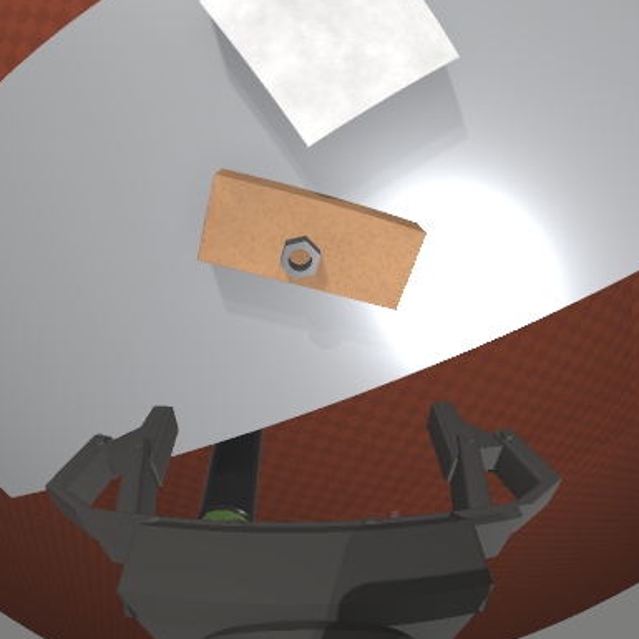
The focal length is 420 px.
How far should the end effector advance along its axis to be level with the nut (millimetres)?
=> 235
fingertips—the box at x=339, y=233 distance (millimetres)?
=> 247
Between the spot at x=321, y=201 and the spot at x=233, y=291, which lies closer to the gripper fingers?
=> spot at x=321, y=201
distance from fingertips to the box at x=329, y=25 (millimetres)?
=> 302
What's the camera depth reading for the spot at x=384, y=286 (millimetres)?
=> 397
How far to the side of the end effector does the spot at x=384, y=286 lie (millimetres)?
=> right: 81
